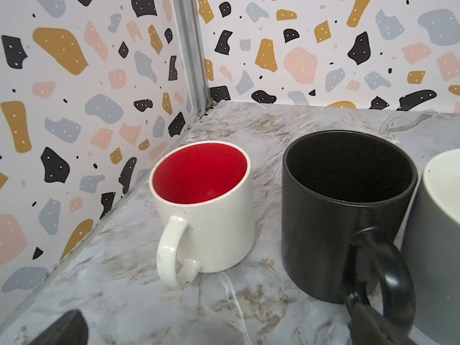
[request] How far forward is the matte black mug at <338, 211>, measured from the fingertips along where the gripper points? Answer in a sentence.
[reply] The forward distance from the fingertips along the gripper's pointing direction to the matte black mug at <338, 211> is 0.062 m.
[request] Looking at the image, how far left or right of the fingertips is the matte black mug at <338, 211>? Answer in a sentence.
[reply] The side-to-side move that centers the gripper on the matte black mug at <338, 211> is 0.066 m right.
